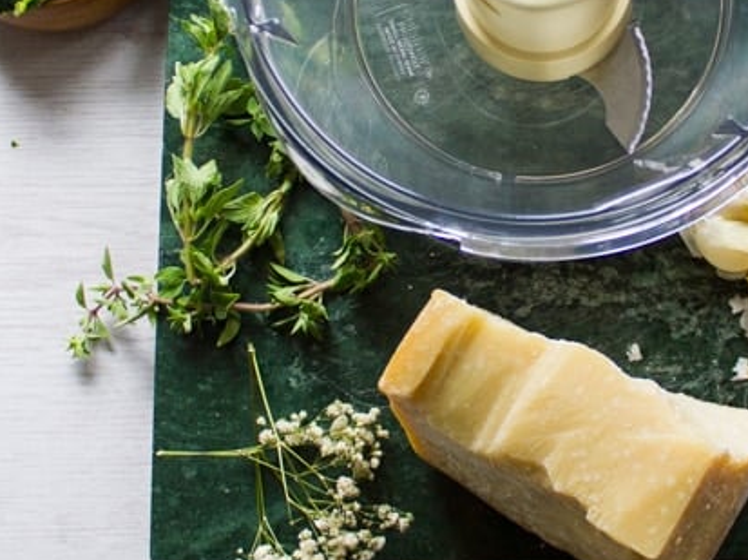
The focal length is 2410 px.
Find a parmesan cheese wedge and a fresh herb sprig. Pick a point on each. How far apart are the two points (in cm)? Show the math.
Parmesan cheese wedge: pixel (575, 443), depth ≈ 83.8 cm
Fresh herb sprig: pixel (225, 222), depth ≈ 92.2 cm
Gap in the image plane ≈ 15.0 cm
Depth gap = 92.2 − 83.8 = 8.4 cm
Distance = √(gap in the image plane² + depth gap²) = √(15.0² + 8.4²) = 17.2 cm
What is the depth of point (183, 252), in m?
0.915
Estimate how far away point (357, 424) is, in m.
0.912
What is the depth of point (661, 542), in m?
0.829
